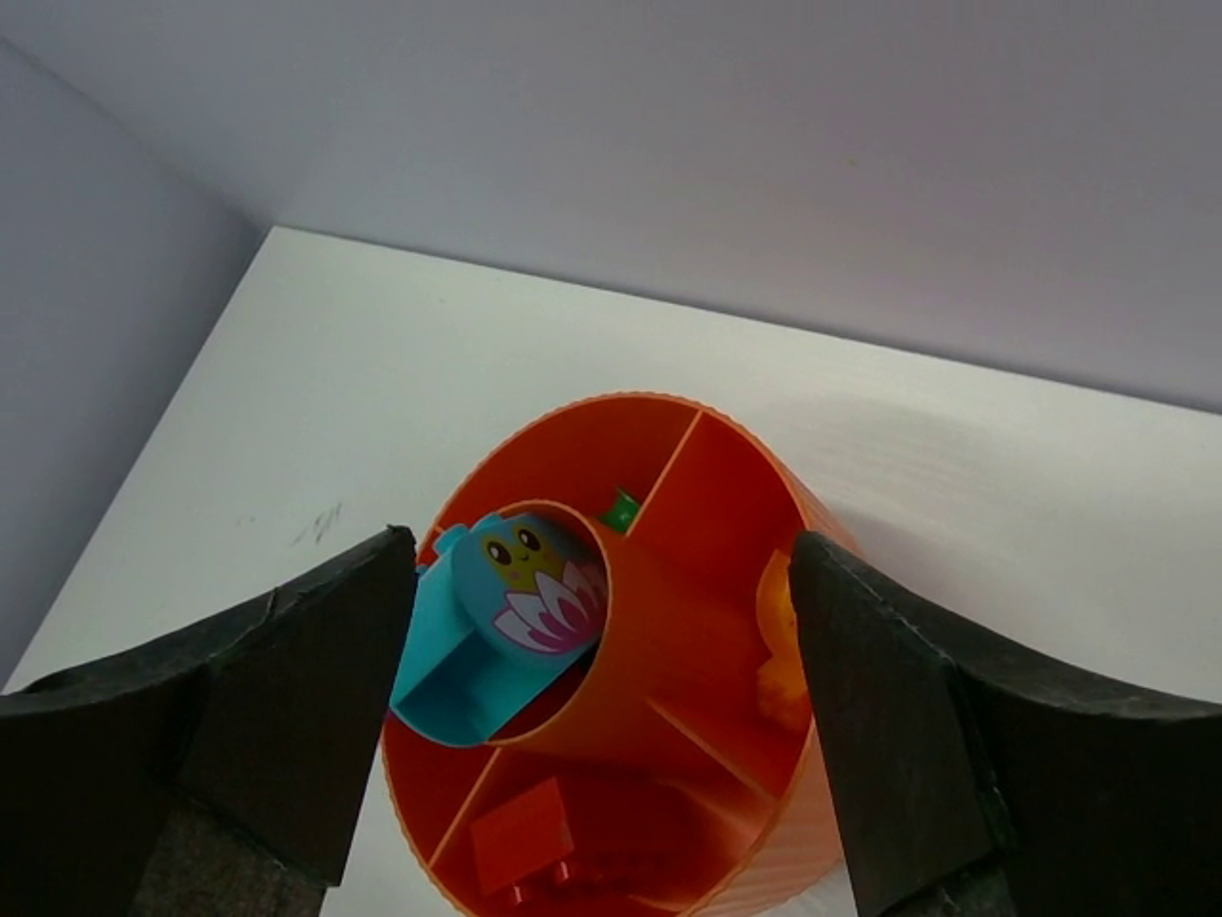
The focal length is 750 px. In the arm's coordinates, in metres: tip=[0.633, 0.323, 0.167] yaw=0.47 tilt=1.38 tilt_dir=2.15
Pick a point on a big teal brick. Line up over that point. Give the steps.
Big teal brick: pixel (499, 616)
Spot straight below the gripper: (776, 649)
Gap right in the picture: about -0.023 m
Gap up in the picture: about -0.011 m, after correcting for the viewing angle (in raw pixels, the point is above the landing spot)
Picture right, in the arm's axes = (cos(yaw), sin(yaw)) = (cos(0.47), sin(0.47)) = (0.892, 0.453)
Picture up, in the arm's axes = (-sin(yaw), cos(yaw)) = (-0.453, 0.892)
Move = gap right * picture right + gap up * picture up = -0.023 * (0.892, 0.453) + (-0.011) * (-0.453, 0.892) = (-0.016, -0.020) m
Target = tip + move = (0.633, 0.323) + (-0.016, -0.020) = (0.617, 0.303) m
Distance to move = sqrt((-0.016)^2 + (-0.020)^2) = 0.026 m
Lined up to begin with (within 0.02 m)? 0.026 >= 0.02, so no
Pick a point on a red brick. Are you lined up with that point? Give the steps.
Red brick: pixel (520, 837)
Spot straight below the gripper: (776, 649)
Gap right in the picture: about -0.055 m
Gap up in the picture: about -0.052 m
Picture right, in the arm's axes = (cos(yaw), sin(yaw)) = (cos(0.47), sin(0.47)) = (0.892, 0.453)
Picture up, in the arm's axes = (-sin(yaw), cos(yaw)) = (-0.453, 0.892)
Move = gap right * picture right + gap up * picture up = -0.055 * (0.892, 0.453) + (-0.052) * (-0.453, 0.892) = (-0.026, -0.071) m
Target = tip + move = (0.633, 0.323) + (-0.026, -0.071) = (0.607, 0.252) m
Distance to move = sqrt((-0.026)^2 + (-0.071)^2) = 0.076 m
Lined up (within 0.02 m)? 0.076 >= 0.02, so no
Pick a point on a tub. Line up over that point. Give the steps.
Tub: pixel (709, 497)
Spot straight below the gripper: (776, 649)
Gap right in the picture: about -0.004 m
Gap up in the picture: about 0.037 m
Picture right, in the arm's axes = (cos(yaw), sin(yaw)) = (cos(0.47), sin(0.47)) = (0.892, 0.453)
Picture up, in the arm's axes = (-sin(yaw), cos(yaw)) = (-0.453, 0.892)
Move = gap right * picture right + gap up * picture up = -0.004 * (0.892, 0.453) + 0.037 * (-0.453, 0.892) = (-0.020, 0.031) m
Target = tip + move = (0.633, 0.323) + (-0.020, 0.031) = (0.613, 0.354) m
Distance to move = sqrt((-0.020)^2 + 0.031^2) = 0.037 m
Lined up to begin with (within 0.02 m)? 0.037 >= 0.02, so no
